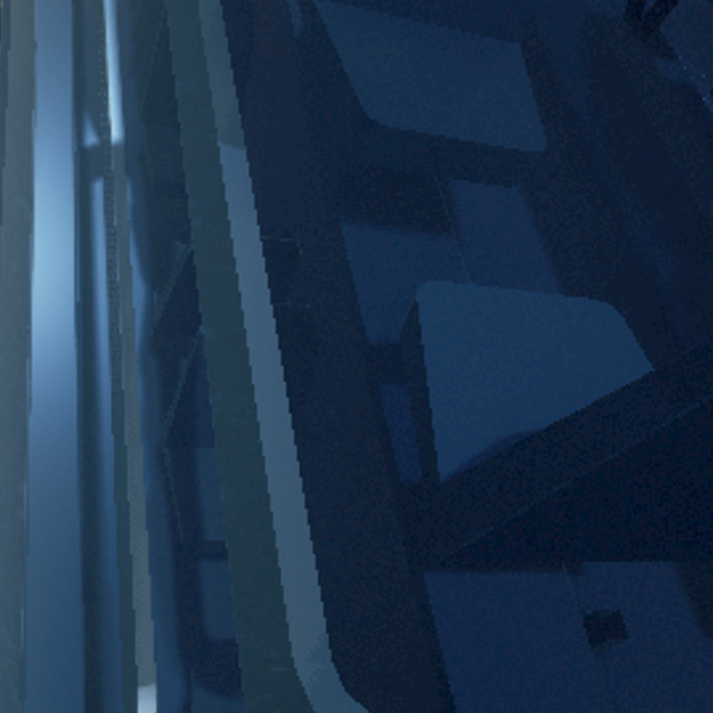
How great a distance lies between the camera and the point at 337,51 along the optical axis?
185 cm

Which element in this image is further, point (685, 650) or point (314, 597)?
point (685, 650)

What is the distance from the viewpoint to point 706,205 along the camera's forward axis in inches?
105

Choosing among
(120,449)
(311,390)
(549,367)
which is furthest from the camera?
(311,390)

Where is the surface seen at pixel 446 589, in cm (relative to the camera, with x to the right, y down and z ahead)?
(16, 42, 150)

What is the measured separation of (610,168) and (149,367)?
2145mm

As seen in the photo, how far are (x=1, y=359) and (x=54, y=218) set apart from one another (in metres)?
2.94

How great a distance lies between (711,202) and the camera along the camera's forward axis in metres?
2.70

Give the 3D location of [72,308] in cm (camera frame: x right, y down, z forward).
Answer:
(-103, -16, 301)

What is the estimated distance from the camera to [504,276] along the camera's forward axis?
2396 millimetres

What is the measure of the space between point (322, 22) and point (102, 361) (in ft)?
7.62

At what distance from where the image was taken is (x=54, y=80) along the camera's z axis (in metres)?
3.75

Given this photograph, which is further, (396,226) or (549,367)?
(396,226)

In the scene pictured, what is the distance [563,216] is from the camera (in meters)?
2.68

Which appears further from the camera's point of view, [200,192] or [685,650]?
[685,650]

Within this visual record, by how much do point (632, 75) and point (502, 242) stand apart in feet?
3.13

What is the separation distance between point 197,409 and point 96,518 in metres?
0.67

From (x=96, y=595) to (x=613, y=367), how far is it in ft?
7.66

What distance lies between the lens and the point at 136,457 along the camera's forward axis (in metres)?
2.22

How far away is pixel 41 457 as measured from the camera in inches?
102

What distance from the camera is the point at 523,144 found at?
1885 mm

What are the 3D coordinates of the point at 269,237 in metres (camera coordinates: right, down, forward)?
(-0.34, -0.43, 3.21)

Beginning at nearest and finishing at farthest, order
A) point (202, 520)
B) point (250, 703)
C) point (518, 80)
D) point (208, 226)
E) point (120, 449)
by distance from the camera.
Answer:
point (250, 703) → point (208, 226) → point (518, 80) → point (120, 449) → point (202, 520)
